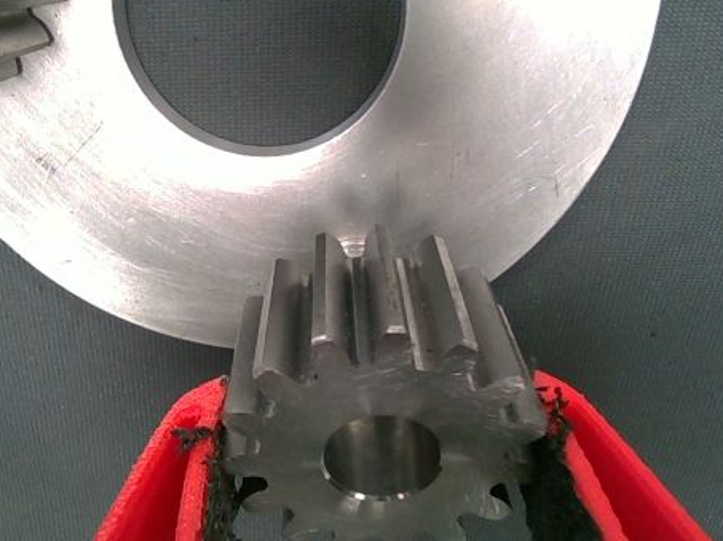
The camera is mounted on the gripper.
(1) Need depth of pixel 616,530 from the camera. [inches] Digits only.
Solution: 2.7
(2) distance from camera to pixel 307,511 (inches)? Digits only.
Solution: 3.4
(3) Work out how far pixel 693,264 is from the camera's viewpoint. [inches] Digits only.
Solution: 5.4
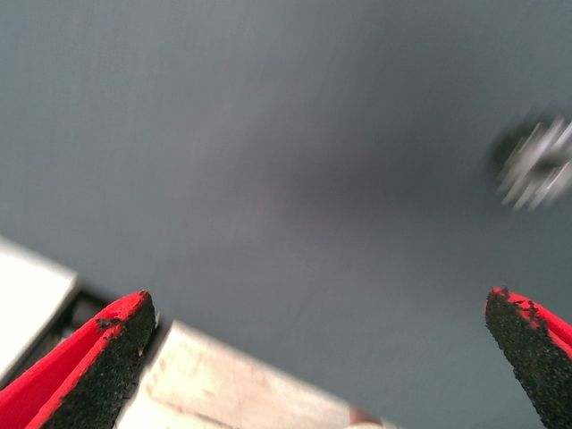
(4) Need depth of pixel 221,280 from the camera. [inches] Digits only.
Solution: 11.0
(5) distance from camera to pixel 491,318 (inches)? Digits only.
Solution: 3.7
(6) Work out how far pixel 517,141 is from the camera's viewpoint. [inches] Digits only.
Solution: 7.4
